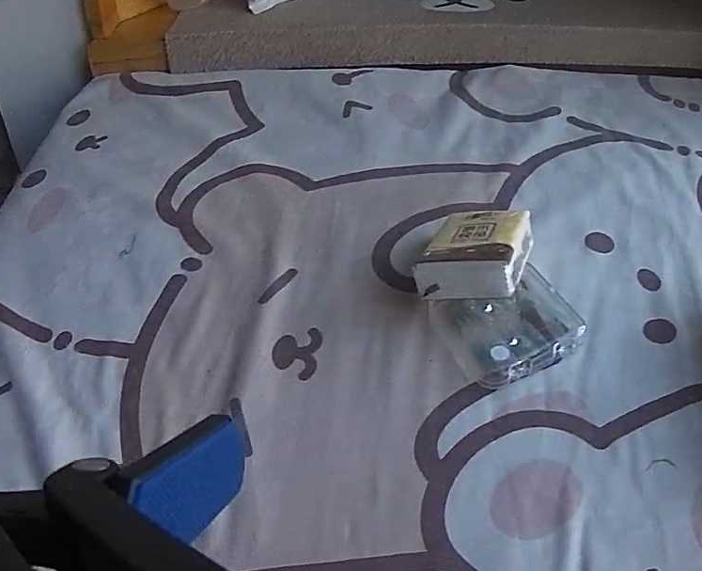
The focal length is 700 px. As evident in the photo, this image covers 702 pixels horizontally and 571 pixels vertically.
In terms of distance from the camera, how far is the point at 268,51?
61.2 cm

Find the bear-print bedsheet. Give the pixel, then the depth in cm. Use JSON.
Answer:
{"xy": [252, 288], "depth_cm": 43.6}

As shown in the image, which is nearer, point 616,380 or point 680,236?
point 616,380

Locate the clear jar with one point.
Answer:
[507,327]

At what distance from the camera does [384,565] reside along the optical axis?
0.312 meters

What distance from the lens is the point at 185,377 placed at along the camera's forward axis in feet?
1.288

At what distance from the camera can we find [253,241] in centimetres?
46.7

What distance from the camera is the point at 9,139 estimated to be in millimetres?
754

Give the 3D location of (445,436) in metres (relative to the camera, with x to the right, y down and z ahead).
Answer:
(0.048, 0.079, 0.358)

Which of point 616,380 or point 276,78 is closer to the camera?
point 616,380

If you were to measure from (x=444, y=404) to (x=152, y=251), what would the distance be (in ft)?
0.734

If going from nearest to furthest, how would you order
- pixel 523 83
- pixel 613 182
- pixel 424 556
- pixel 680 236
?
pixel 424 556 < pixel 680 236 < pixel 613 182 < pixel 523 83

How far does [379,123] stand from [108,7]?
0.999ft

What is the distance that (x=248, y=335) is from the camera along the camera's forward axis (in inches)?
16.19

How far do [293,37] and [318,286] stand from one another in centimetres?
28.1

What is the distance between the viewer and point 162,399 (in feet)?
1.255

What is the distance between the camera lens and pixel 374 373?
1.277 ft

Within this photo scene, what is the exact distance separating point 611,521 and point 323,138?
1.176ft

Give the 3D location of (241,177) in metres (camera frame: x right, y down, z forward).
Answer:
(-0.083, -0.079, 0.514)
